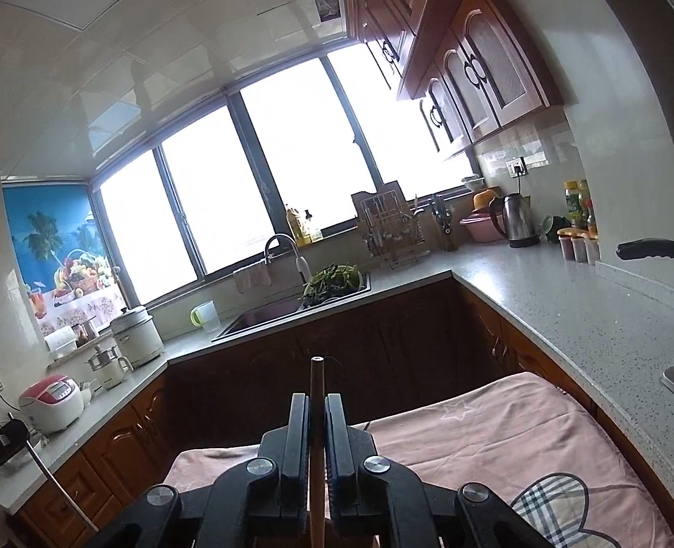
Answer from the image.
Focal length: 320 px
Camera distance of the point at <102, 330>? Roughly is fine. Roughly 1.8 m.
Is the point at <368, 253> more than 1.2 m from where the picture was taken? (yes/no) Yes.
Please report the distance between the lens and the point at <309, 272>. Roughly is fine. Roughly 1.8 m.
